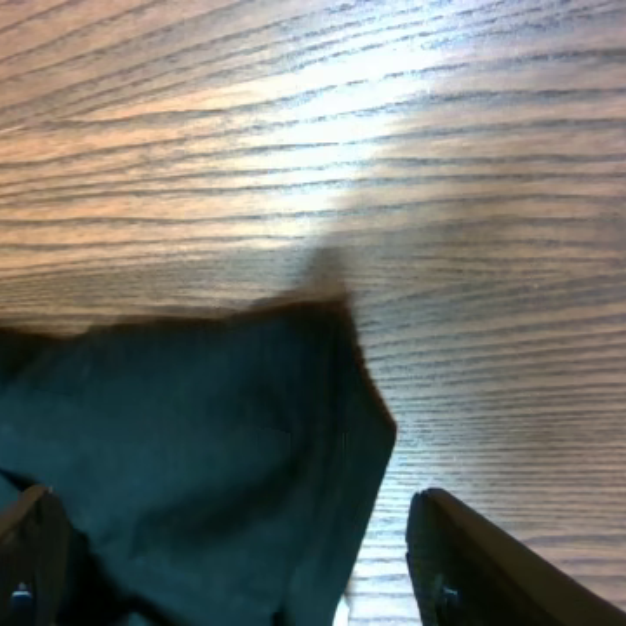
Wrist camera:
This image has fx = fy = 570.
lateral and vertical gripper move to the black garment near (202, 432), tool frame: Left: 1.1 cm, down: 4.3 cm.
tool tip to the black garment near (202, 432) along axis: 8.1 cm.
